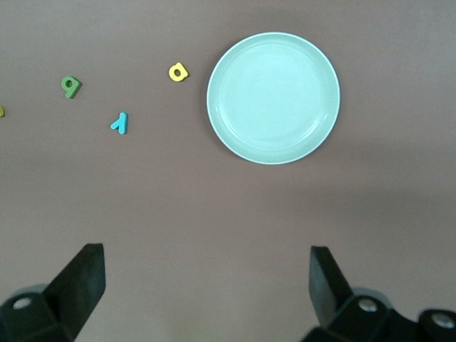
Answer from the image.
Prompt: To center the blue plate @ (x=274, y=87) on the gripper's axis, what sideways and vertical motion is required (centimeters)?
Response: Move 8 cm right and 8 cm up.

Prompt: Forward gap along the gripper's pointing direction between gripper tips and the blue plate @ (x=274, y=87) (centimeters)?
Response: Roughly 38 cm ahead of the tips.

